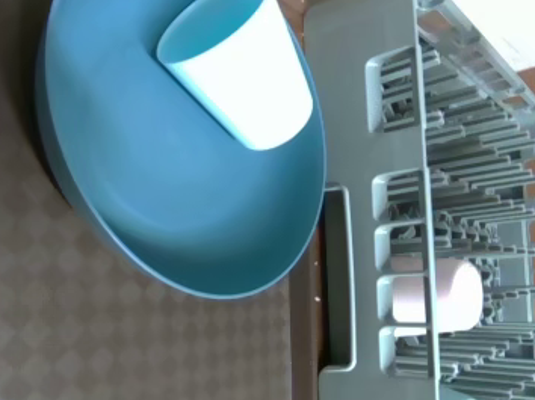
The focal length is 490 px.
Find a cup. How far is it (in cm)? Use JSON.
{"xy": [225, 49], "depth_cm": 26.9}
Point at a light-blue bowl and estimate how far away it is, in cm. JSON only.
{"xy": [201, 204], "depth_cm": 32.1}
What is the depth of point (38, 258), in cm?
24.1
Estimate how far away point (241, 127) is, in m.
0.318
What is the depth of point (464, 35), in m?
0.483
